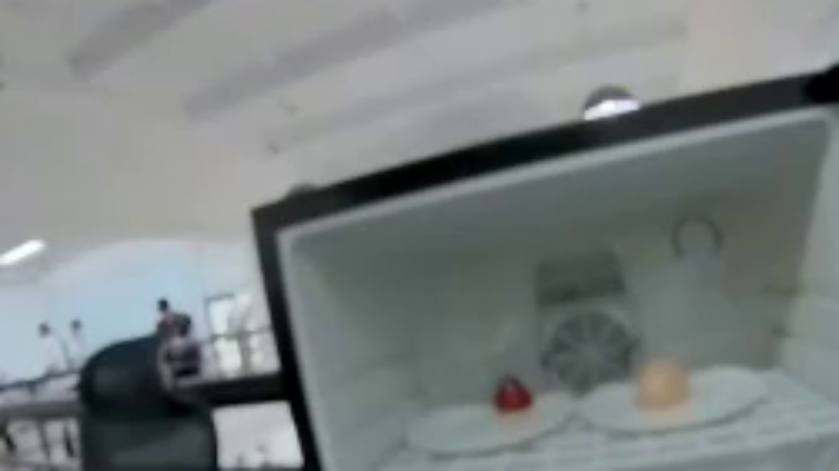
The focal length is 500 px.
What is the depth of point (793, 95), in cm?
24.8
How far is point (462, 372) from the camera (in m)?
0.524
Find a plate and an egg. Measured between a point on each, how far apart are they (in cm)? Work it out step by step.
Plate: at (462, 432), depth ≈ 42.5 cm
Egg: at (663, 382), depth ≈ 38.3 cm
Difference across the image ≈ 16.8 cm
Depth difference = 42.5 - 38.3 = 4.2 cm
Distance = sqrt(difference across the image^2 + depth difference^2) = sqrt(16.8^2 + 4.2^2) = 17.3 cm
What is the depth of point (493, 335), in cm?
51.3
